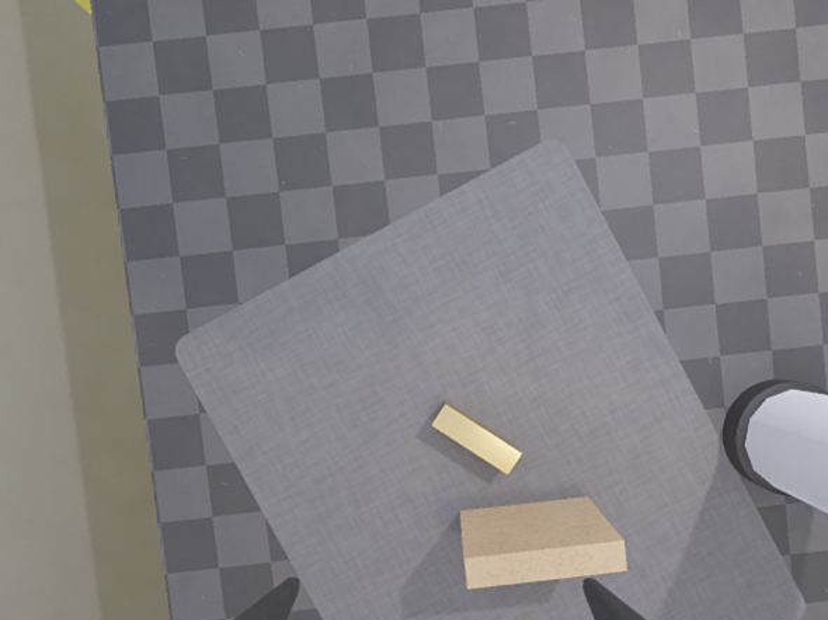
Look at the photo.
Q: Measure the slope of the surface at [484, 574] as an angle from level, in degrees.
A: approximately 0 degrees
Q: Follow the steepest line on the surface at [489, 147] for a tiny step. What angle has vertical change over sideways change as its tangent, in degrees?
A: approximately 0 degrees
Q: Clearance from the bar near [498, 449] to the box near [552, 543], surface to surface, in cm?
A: approximately 3.3 cm
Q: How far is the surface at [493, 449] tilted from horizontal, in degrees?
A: approximately 0 degrees
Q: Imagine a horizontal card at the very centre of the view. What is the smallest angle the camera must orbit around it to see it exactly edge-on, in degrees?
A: approximately 86 degrees
